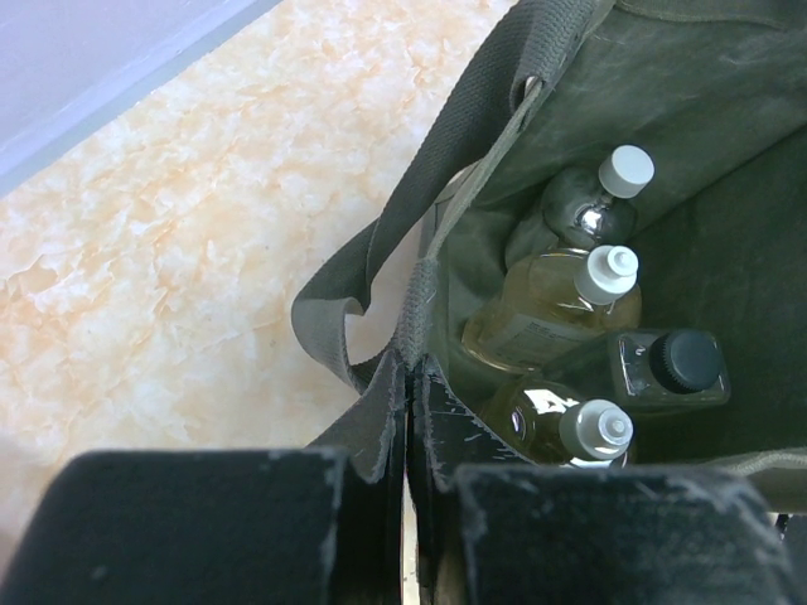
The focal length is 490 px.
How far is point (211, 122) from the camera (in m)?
0.472
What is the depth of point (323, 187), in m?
0.467
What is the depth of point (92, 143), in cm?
44.6
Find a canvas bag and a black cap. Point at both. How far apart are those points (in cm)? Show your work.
Canvas bag: pixel (690, 81), depth ≈ 29.3 cm
Black cap: pixel (685, 358), depth ≈ 25.8 cm
Offset in the image plane ≈ 16.4 cm
Depth offset = 29.3 - 25.8 = 3.5 cm
Total distance = √(offset in the image plane² + depth offset²) = √(16.4² + 3.5²) = 16.8 cm
